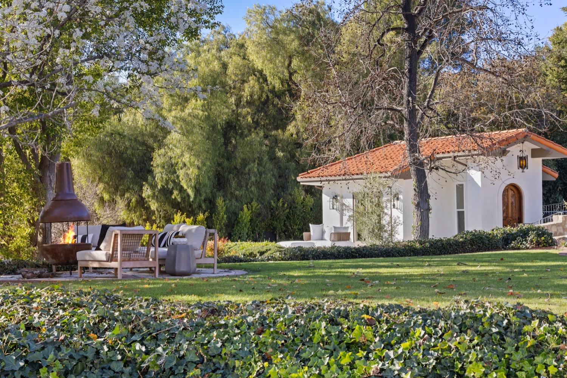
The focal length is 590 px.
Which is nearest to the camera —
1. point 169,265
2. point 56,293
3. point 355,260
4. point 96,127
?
point 56,293

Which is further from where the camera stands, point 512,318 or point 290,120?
point 290,120

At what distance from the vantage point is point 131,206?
968 inches

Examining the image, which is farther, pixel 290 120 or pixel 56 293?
pixel 290 120

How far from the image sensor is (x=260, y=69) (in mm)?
25438

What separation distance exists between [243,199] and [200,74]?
5407 millimetres

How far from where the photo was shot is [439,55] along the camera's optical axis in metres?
19.7

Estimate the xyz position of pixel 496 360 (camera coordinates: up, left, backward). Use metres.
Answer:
(-1.11, -1.38, -3.82)

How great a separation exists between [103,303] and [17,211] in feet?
34.3

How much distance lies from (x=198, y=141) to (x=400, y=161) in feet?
26.0

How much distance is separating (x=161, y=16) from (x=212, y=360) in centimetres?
1145

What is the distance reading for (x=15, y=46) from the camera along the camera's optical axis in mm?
11055

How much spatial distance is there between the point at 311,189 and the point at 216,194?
4841mm

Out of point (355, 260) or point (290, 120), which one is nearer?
point (355, 260)

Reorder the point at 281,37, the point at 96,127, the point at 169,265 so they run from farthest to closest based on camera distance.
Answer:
the point at 281,37, the point at 96,127, the point at 169,265

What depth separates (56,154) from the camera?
593 inches

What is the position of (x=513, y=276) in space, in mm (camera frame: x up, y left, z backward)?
(-1323, -3472, -8914)

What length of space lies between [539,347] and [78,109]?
31.0 ft

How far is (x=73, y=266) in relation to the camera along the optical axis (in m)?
12.5

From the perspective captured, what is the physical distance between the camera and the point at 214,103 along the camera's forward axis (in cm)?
2362

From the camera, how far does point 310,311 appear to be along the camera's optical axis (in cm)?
491

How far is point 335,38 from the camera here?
15031mm

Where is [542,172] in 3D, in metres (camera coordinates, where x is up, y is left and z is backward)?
(0.68, -10.73, -24.39)
